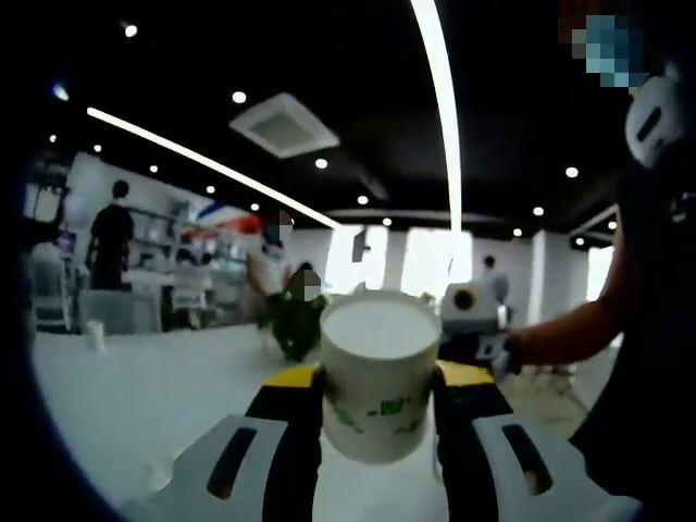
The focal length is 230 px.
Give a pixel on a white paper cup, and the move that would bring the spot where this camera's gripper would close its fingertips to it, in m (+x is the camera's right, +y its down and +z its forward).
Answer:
(380, 372), offset (0.006, -0.011, -0.044)

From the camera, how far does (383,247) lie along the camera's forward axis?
19.383 feet

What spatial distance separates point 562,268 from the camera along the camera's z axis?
3571mm

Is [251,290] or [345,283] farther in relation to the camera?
[345,283]

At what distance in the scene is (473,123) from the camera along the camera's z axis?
192.5cm

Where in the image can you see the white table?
(143, 397)

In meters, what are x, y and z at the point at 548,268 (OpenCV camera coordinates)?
(3.616, 0.025, 3.713)

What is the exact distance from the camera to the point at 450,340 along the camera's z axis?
26.5 centimetres

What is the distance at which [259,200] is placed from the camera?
5.37 meters

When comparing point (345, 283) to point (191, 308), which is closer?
point (191, 308)

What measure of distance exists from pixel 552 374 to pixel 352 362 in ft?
11.95

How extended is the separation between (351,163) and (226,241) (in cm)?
353.4

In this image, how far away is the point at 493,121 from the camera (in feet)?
5.87

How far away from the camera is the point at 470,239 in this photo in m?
5.13

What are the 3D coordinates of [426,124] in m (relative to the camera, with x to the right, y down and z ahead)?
(0.603, -1.536, 2.117)

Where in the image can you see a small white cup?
(95, 336)

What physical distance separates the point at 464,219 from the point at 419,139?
2.57 meters

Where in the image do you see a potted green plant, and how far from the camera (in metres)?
(296, 323), 0.715 metres

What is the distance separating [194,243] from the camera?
3.93 meters

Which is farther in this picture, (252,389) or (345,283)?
(345,283)

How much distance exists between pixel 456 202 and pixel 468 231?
2025 millimetres
